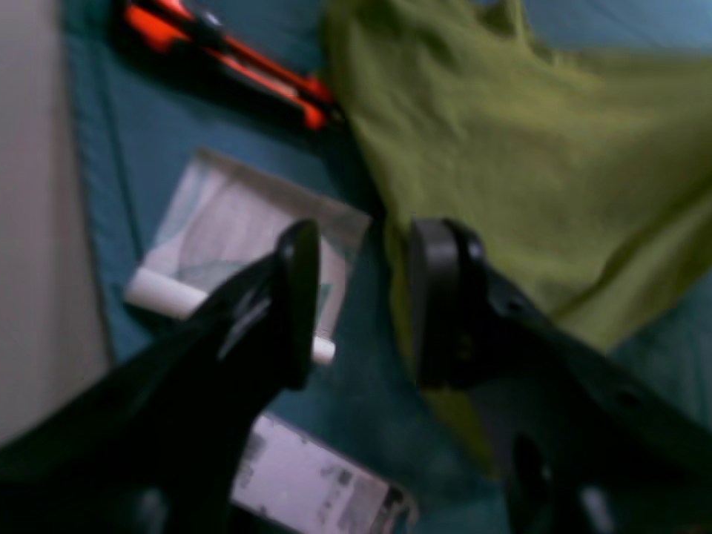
Would you say the orange cutter located at x=227, y=59 sits under 400 mm away from the camera? (yes/no)
=> Yes
Does the t-shirt located at x=561, y=148 appear deeper in the image than the surface at x=706, y=34? (yes/no)
=> No
From the camera, how far is the surface at x=47, y=322, in mm?
=> 218
How far off is the t-shirt located at x=561, y=148 from the orange cutter located at x=227, y=59, in mm?
=> 249
Of the surface at x=440, y=73 and the surface at x=150, y=328, which has the smaller depth?
=> surface at x=150, y=328
How far apart are the surface at x=440, y=73 and the surface at x=612, y=236 in real space, point to point, in mm?
=> 195
Give me the range from the camera to the surface at x=612, y=236. Report lengths in mm.
=> 327
What is the true 3D distance from the surface at x=110, y=180 to the surface at x=47, y=322, in mm?
=> 83
